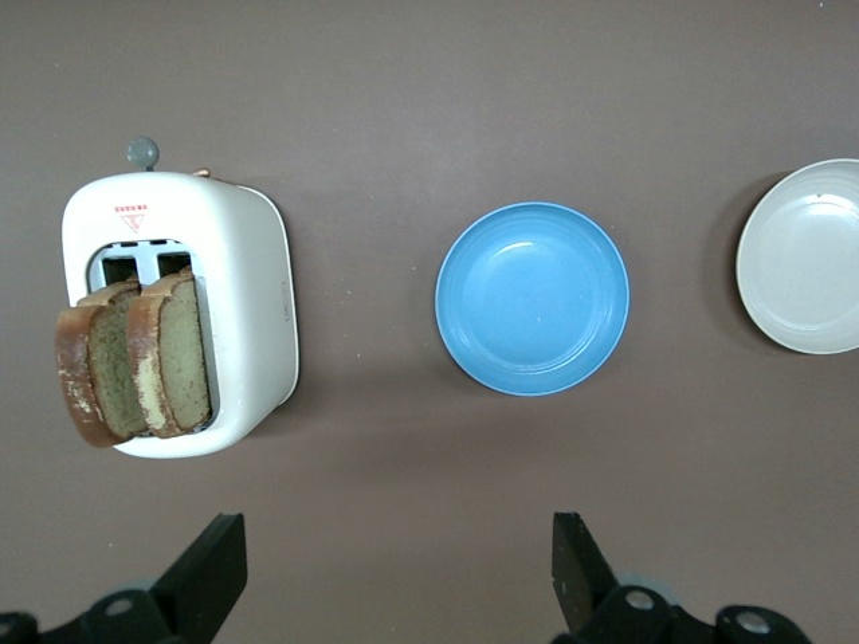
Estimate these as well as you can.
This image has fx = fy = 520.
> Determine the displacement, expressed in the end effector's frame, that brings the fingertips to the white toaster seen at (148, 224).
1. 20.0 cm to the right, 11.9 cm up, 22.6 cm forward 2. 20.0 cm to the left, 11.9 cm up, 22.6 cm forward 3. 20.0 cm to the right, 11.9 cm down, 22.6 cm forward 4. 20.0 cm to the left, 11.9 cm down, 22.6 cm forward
2.
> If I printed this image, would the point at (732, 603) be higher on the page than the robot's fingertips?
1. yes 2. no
2.
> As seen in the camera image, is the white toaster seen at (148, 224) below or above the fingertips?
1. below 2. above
2.
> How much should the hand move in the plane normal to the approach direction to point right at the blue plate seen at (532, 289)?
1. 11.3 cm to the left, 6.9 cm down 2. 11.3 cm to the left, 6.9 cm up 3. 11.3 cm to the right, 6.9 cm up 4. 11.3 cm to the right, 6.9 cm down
3.
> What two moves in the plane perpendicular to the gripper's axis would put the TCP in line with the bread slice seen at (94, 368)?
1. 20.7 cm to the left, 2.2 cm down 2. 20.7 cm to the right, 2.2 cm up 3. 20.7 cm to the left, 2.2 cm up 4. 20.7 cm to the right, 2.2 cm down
3.
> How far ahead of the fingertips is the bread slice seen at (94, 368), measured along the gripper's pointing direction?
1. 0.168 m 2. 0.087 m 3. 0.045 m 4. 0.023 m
1.
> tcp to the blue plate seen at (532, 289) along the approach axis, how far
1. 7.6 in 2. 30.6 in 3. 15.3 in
3.
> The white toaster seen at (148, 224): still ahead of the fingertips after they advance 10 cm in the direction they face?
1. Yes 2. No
1.
